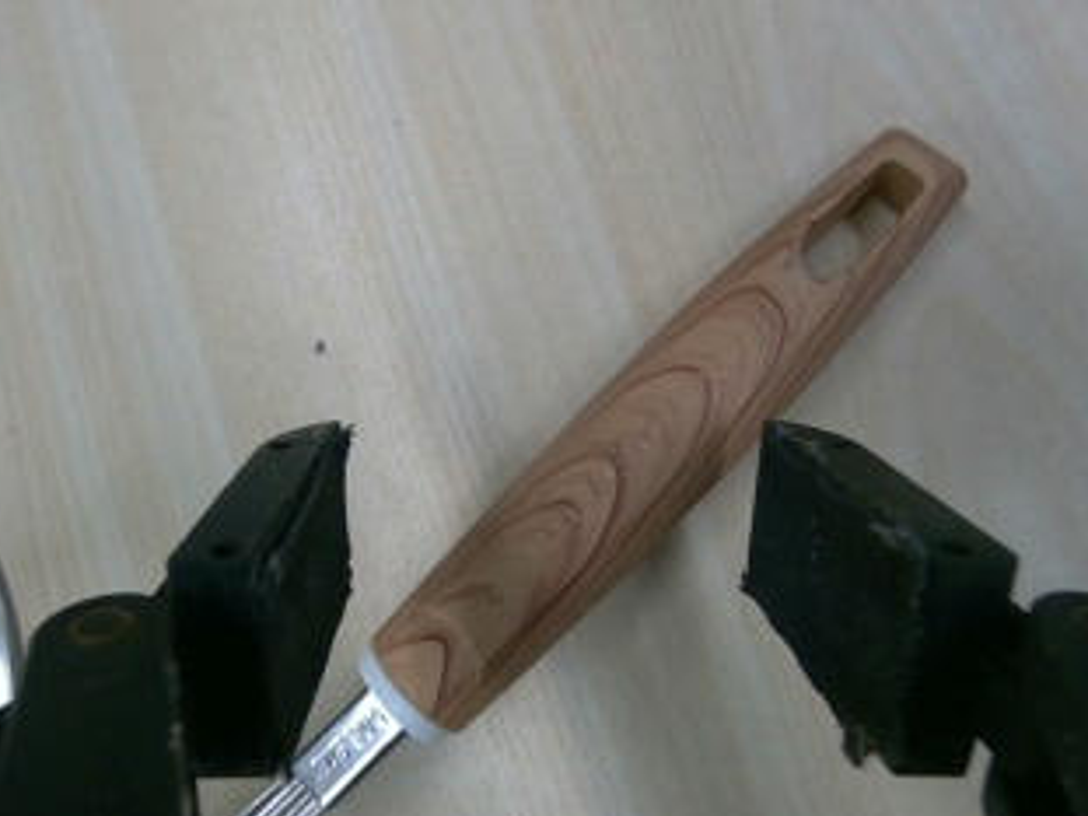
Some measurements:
Estimate the physical length of the wooden handle at pixel column 641, row 453 from the picture.
1) 23.0 inches
2) 10.6 inches
3) 4.9 inches
3
depth from camera for the wooden handle at pixel column 641, row 453
1) 3.3 inches
2) 4.8 inches
3) 1.6 inches
4) 2.3 inches
2
What would you say the width of the wooden handle at pixel column 641, row 453 is?
1) 0.1 inches
2) 0.4 inches
3) 0.2 inches
4) 0.9 inches
4
